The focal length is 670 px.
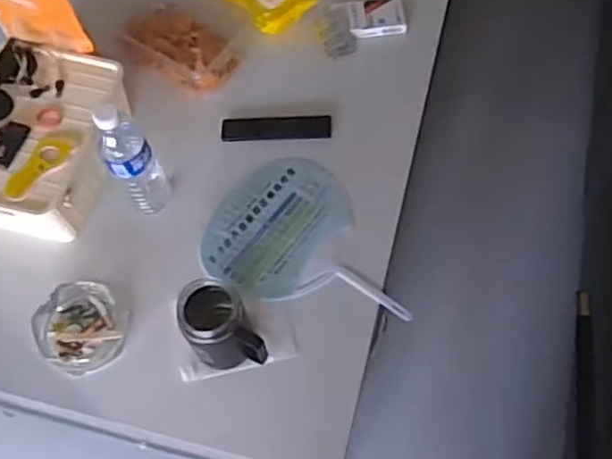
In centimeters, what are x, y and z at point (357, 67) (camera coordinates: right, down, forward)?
(8.1, -25.1, 103.2)

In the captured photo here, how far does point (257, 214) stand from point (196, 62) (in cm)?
25.8

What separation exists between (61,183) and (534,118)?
0.967 metres

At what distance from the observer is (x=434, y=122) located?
4.766ft

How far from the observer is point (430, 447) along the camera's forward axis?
47.37 inches

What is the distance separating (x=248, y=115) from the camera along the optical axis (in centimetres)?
100.7

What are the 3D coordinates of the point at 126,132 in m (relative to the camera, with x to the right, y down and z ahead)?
(-0.226, -0.122, 0.842)

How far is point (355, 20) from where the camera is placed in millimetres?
1061

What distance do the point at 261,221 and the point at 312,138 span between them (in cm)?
15.4

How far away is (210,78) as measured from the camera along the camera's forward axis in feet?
3.324

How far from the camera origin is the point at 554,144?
4.481 feet

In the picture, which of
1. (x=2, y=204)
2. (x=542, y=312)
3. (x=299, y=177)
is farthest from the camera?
(x=542, y=312)

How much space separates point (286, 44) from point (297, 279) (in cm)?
39.6

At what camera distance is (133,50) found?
1040 mm

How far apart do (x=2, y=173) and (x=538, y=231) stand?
39.00 inches

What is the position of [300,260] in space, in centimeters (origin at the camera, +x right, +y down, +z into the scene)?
(-0.7, 4.2, 90.3)

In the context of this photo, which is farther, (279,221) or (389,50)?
(389,50)

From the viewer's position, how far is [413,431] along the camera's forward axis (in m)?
1.199

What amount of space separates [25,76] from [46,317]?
341mm

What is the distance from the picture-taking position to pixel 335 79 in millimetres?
1026

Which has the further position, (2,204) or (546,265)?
(546,265)

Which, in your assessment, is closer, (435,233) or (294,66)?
(294,66)

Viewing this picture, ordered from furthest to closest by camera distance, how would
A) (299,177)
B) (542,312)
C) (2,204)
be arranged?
(542,312)
(299,177)
(2,204)
